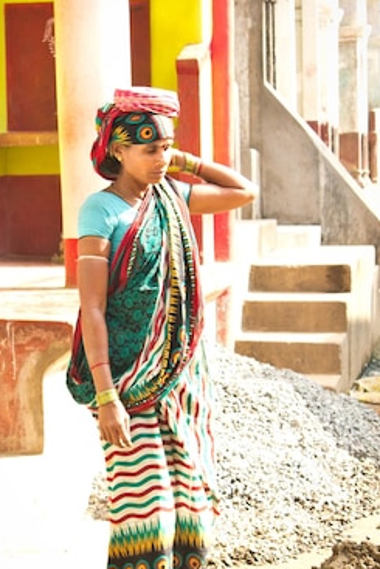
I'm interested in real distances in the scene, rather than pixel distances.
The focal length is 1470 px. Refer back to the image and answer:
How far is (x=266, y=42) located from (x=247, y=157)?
48.8 inches

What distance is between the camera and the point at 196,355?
486cm

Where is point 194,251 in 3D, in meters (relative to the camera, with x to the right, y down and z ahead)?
(0.02, -0.11, 4.80)

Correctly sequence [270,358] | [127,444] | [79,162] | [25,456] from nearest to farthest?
[127,444] → [25,456] → [79,162] → [270,358]

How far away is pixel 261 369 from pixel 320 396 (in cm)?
40

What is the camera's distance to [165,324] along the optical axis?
472 centimetres

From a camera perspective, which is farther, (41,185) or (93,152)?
(41,185)

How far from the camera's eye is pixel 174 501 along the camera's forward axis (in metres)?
4.82

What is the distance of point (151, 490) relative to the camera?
469 cm

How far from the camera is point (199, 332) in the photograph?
4.80 metres

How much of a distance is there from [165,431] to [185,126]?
17.8 ft

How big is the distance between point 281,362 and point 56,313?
4.46m

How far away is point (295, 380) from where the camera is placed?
30.4 feet

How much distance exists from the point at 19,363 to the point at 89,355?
6.03 feet

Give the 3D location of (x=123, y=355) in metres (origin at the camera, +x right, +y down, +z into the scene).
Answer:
(-0.21, 0.23, 4.71)

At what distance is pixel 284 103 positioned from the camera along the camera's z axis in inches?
570

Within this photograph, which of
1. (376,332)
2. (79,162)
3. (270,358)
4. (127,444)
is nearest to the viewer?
(127,444)

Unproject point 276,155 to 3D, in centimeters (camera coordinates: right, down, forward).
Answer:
(85, -127, 1453)

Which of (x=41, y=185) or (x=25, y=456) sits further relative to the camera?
(x=41, y=185)

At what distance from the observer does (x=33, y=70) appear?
10810mm

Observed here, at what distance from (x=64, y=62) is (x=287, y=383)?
2541mm

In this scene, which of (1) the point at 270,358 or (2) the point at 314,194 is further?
(2) the point at 314,194

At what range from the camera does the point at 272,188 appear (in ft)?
48.2
